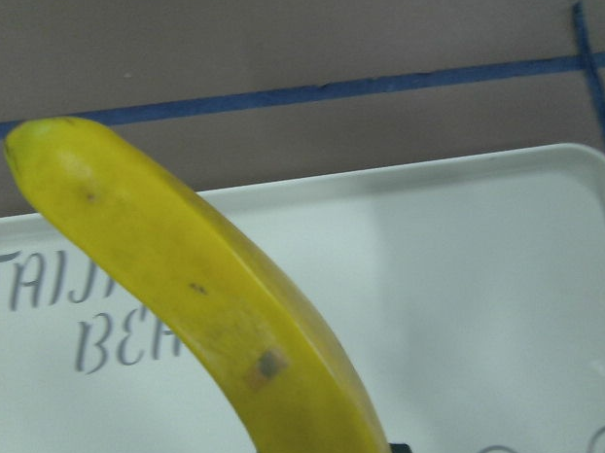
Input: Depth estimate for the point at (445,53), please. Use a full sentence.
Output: The image puts the point at (445,53) at a depth of 274 millimetres.
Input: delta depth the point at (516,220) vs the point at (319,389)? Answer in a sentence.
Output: The distance from the camera to the point at (516,220) minus the distance to the point at (319,389) comes out to 155 millimetres.
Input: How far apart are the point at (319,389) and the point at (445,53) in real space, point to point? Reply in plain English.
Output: Straight-line distance, the point at (319,389) to the point at (445,53): 236 millimetres.
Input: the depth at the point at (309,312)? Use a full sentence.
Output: The distance between the lens and the point at (309,312) is 116 millimetres.
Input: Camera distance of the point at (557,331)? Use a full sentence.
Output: The z-distance from the camera to the point at (557,331) is 252 millimetres.
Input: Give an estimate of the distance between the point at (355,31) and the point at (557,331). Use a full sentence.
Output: A straight line from the point at (355,31) to the point at (557,331) would be 209 millimetres long.
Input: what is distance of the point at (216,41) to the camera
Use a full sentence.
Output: The camera sees the point at (216,41) at a depth of 265 millimetres.
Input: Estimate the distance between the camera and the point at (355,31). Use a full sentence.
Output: The camera sees the point at (355,31) at a depth of 272 millimetres.
